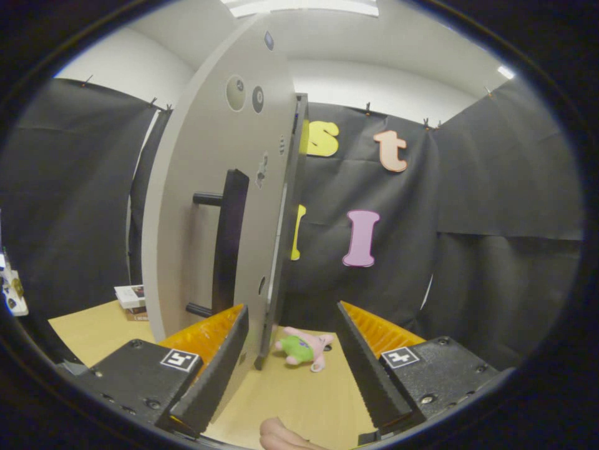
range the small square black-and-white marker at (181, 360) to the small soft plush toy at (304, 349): 63 cm
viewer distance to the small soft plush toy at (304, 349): 54 cm
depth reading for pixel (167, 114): 95 cm
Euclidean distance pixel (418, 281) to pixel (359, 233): 44 cm
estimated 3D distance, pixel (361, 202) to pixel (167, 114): 141 cm
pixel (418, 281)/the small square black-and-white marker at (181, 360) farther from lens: Pixel (418, 281)
